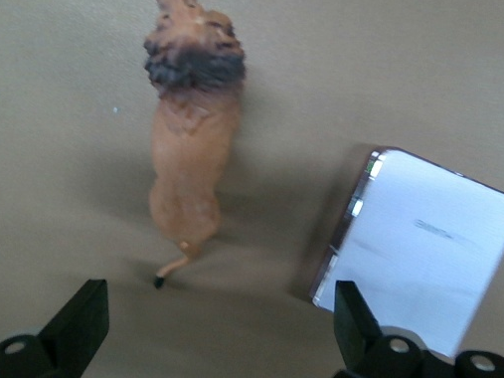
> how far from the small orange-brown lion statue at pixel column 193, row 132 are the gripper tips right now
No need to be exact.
Approximately 3 inches.
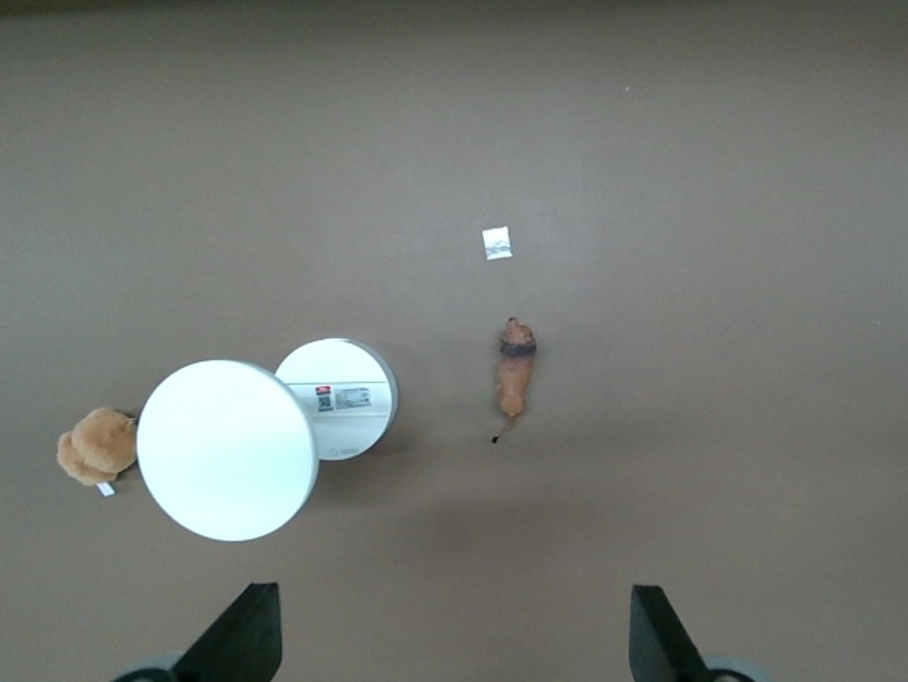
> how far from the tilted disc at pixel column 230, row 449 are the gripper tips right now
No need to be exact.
Approximately 10 inches.
